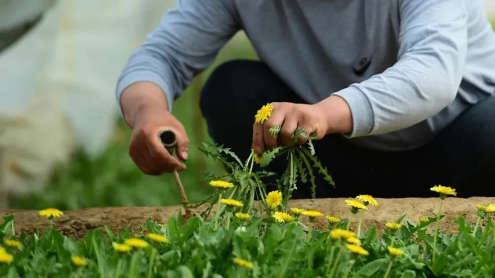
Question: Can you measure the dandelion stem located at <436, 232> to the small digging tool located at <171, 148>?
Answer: Just about 0.52 m.

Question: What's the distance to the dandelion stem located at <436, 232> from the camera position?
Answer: About 1.94 m from the camera.

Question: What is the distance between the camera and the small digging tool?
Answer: Approximately 2.22 m.

